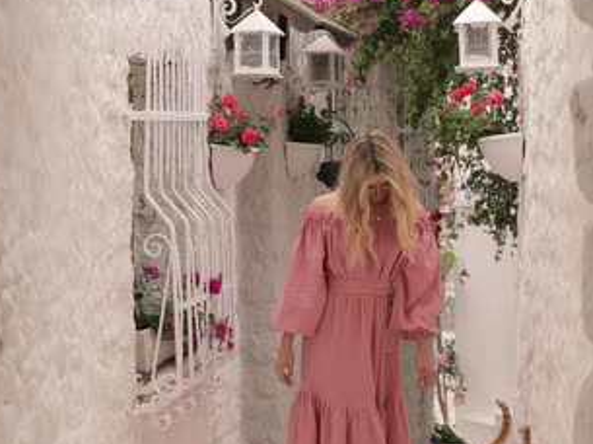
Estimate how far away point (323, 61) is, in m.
6.82
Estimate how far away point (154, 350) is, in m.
4.45
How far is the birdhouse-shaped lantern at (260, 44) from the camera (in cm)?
559.0
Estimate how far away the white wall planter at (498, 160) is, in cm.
470.3
